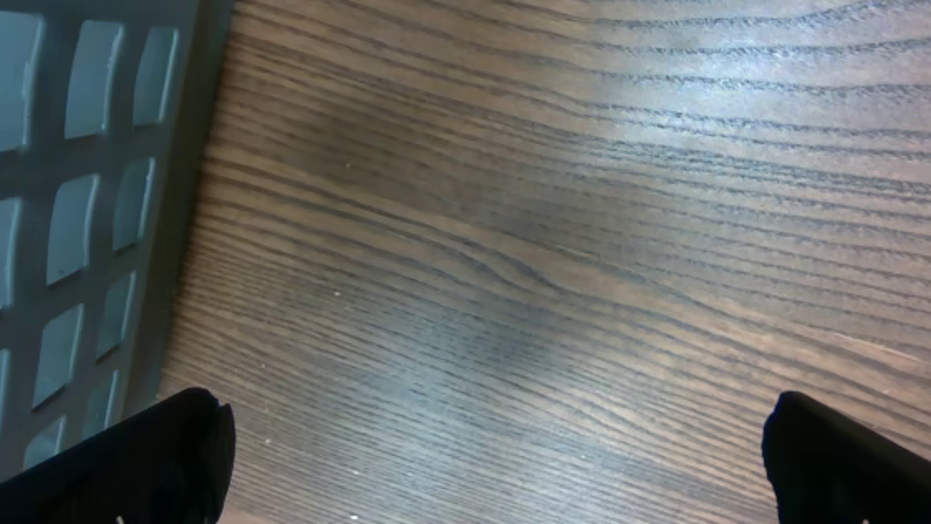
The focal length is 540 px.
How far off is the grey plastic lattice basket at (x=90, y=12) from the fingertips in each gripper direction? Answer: Left: 7.8 centimeters, then up: 6.5 centimeters, then forward: 4.5 centimeters
